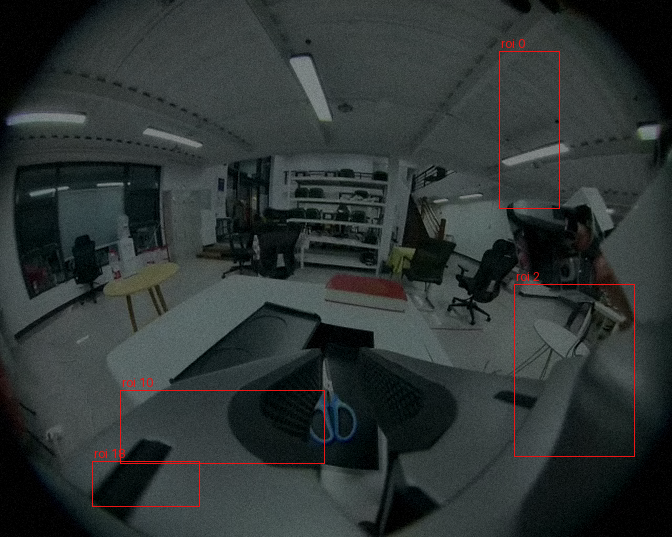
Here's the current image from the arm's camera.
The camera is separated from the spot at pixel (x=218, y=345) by 21.6 cm.
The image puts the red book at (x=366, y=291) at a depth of 52.5 cm.
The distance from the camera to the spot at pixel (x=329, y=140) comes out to 293.9 cm.
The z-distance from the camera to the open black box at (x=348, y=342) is 33.8 cm.
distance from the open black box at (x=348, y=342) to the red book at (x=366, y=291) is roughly 22.1 cm
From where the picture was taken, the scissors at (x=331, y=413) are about 19.8 cm away.
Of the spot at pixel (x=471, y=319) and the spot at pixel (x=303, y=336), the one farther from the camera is the spot at pixel (x=471, y=319).
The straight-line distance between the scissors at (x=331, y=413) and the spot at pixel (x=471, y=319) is 239.3 cm.
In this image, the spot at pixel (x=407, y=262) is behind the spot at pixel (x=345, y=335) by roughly 198.3 cm.
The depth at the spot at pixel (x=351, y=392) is 24.3 cm.
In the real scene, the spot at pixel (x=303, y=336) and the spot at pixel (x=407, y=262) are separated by 233.2 cm, point to point.
